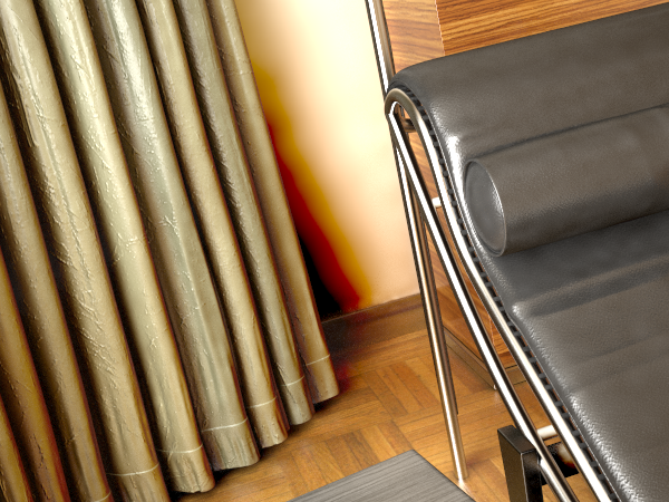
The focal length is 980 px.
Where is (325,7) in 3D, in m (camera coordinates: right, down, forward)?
(-0.02, -0.57, 2.27)

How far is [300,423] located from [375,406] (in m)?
0.17

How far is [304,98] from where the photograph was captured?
7.60 ft

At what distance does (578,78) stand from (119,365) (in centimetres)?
97

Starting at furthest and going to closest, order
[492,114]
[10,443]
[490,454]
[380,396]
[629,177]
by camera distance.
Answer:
[380,396], [490,454], [10,443], [492,114], [629,177]

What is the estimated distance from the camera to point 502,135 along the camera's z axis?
133 cm

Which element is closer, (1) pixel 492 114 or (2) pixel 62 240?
(1) pixel 492 114

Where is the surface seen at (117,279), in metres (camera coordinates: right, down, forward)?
(-0.40, 0.05, 1.84)

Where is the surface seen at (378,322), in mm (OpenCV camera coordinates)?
(112, 182, 2505)

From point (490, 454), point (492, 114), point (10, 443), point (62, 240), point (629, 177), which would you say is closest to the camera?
point (629, 177)

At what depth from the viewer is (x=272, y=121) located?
91.0 inches

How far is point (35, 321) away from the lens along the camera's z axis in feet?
5.58

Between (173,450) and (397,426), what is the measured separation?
18.6 inches

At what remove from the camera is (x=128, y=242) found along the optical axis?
180 cm

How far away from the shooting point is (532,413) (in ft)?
6.64

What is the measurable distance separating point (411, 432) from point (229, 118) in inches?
29.3

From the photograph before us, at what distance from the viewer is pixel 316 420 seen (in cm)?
219

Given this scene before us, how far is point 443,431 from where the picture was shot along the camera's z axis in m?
2.03

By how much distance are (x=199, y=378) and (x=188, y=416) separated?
9 cm

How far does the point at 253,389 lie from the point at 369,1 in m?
0.86

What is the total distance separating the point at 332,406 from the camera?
223 centimetres

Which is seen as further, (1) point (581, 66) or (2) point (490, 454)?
(2) point (490, 454)

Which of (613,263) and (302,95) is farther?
(302,95)
